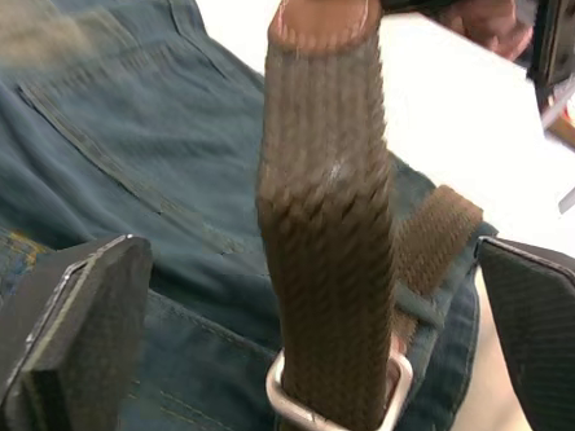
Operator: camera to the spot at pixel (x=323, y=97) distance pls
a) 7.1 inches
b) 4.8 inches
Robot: b)
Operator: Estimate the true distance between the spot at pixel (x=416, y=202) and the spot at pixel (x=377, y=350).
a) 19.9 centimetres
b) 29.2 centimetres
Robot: a)
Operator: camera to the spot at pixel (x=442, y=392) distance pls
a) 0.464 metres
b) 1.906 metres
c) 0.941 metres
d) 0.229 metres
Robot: d)
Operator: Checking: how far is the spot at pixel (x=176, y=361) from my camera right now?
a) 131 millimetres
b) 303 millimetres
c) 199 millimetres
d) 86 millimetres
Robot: c)
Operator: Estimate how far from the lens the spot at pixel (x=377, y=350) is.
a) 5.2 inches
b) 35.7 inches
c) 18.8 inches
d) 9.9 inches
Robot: a)
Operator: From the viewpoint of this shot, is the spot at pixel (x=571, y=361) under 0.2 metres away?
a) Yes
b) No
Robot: a)
